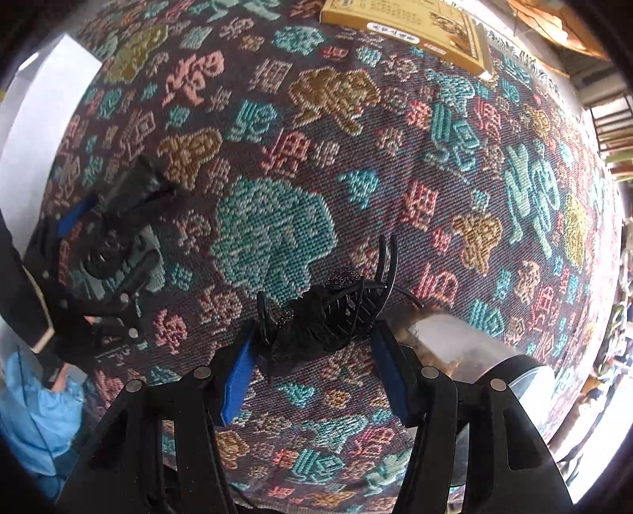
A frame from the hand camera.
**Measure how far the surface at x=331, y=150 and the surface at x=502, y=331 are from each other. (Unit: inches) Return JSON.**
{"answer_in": 9.0}

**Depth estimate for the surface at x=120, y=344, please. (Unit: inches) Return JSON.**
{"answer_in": 5.6}

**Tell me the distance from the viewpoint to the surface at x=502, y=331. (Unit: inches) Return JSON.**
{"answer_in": 7.1}

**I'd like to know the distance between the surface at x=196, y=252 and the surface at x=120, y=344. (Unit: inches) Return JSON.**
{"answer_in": 4.0}

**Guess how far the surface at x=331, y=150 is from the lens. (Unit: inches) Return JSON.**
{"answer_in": 6.5}

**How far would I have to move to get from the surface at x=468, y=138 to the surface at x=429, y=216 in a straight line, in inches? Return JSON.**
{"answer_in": 3.5}

